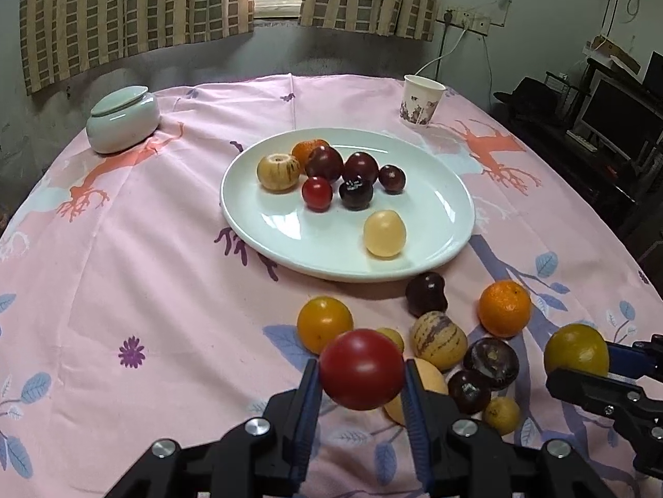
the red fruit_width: 0.030 m
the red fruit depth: 0.103 m
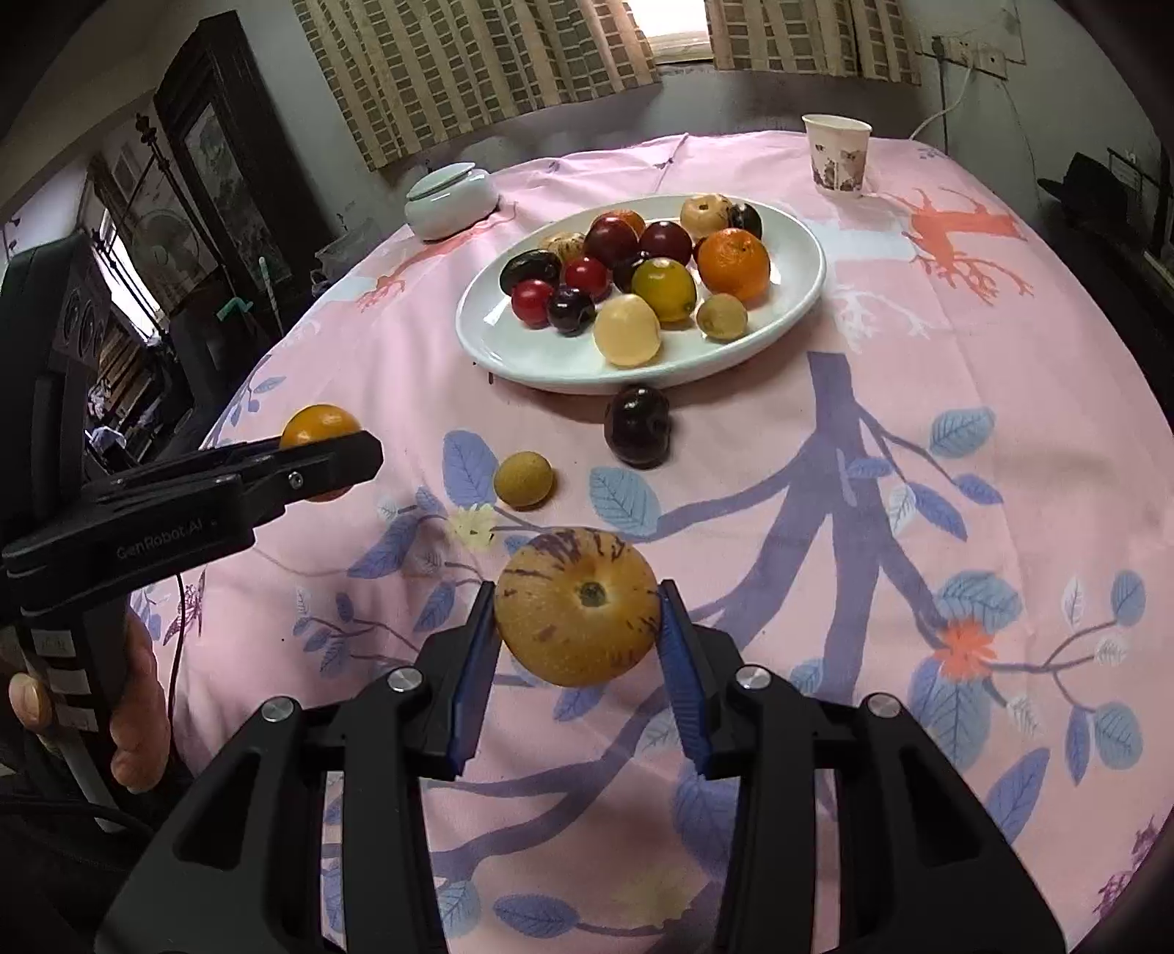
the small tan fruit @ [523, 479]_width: 0.030 m
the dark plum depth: 0.199 m
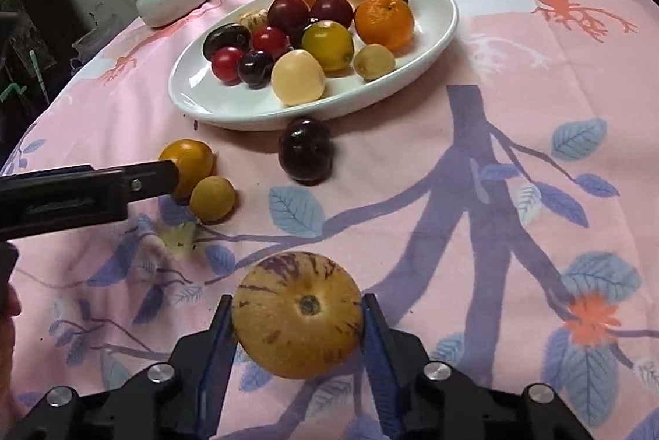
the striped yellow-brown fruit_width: 0.039 m
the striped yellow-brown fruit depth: 0.098 m
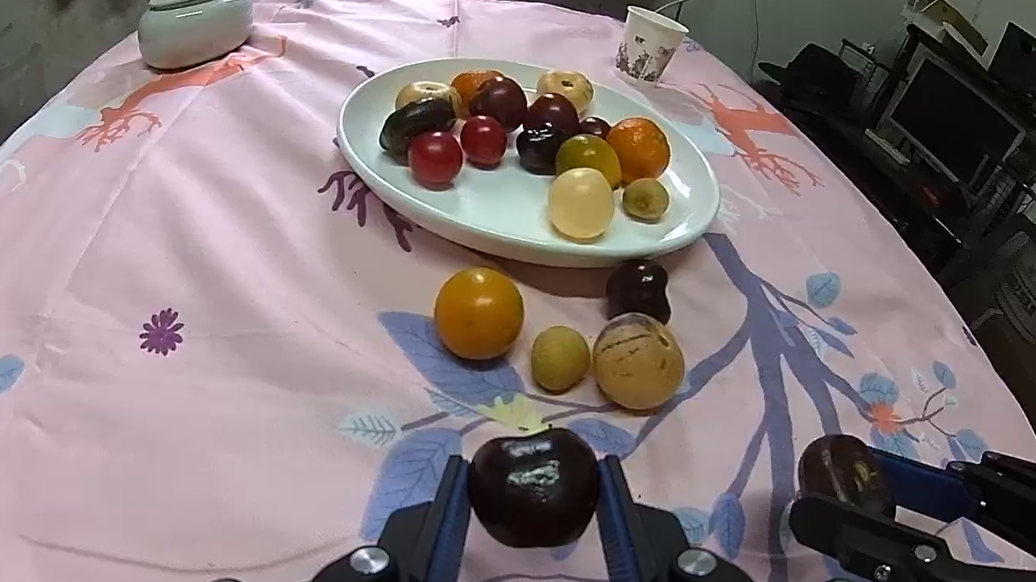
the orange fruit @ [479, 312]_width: 0.038 m
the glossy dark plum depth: 0.111 m
